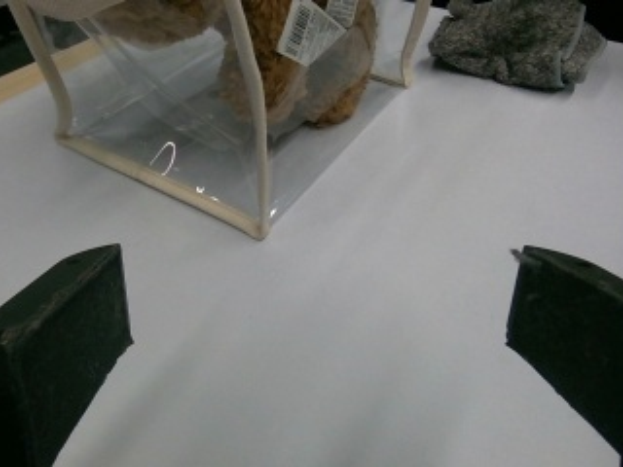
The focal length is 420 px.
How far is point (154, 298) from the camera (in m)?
0.242
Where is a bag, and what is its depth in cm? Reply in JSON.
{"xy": [160, 146], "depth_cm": 33.8}
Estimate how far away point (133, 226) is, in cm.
27.9
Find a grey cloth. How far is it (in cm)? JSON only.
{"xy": [511, 37], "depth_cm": 40.2}
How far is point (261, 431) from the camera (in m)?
0.193
